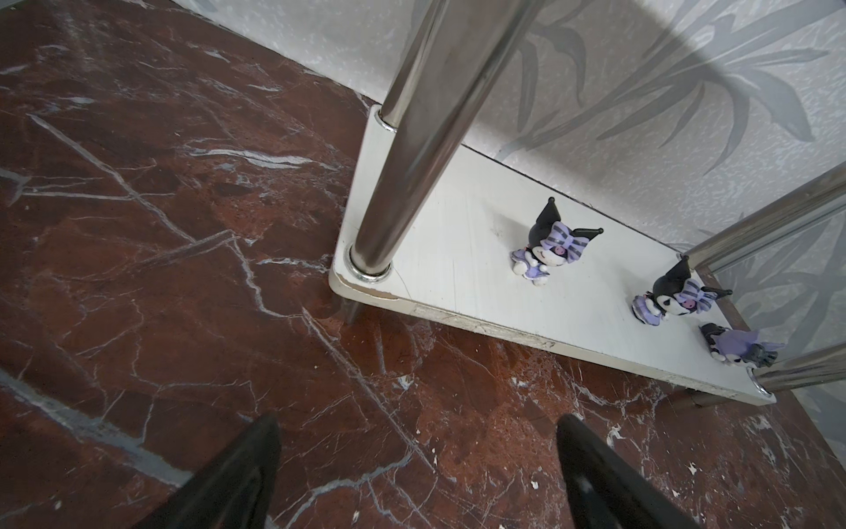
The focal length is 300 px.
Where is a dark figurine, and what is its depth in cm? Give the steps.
Location: (556, 247)
Edge pixels: (530, 231), (573, 261)
Apparent span = sqrt((573 - 530)^2 + (261 - 231)^2) = 52 px
Actual span ≈ 3.8 cm
Depth = focal length * actual span / apparent span = 300 * 3.8 / 52 = 21.9 cm
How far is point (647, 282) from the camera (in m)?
0.346
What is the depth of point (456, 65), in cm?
9.6
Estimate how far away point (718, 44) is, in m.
0.404
